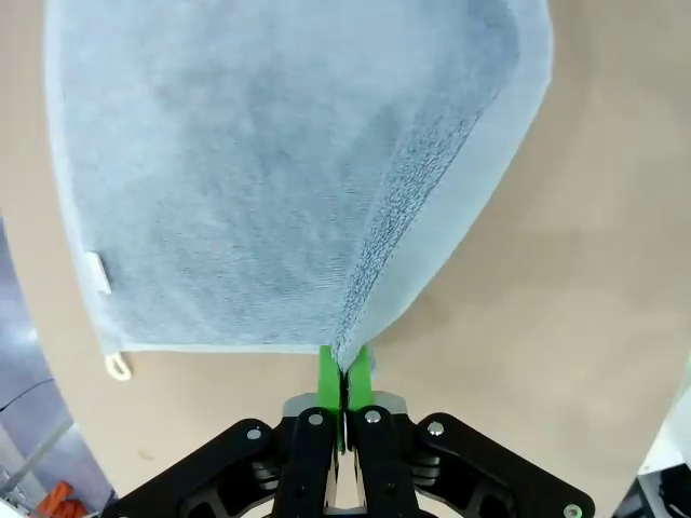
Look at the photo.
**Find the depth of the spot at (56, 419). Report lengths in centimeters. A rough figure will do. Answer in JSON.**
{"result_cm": 183}

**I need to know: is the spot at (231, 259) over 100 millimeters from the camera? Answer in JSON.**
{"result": true}

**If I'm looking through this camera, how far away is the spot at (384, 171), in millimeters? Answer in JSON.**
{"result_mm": 208}

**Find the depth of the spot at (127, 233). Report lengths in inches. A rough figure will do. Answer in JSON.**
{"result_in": 10}

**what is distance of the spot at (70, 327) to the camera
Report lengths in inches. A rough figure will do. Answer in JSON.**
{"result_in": 12}

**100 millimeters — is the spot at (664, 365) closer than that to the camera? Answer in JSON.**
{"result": false}

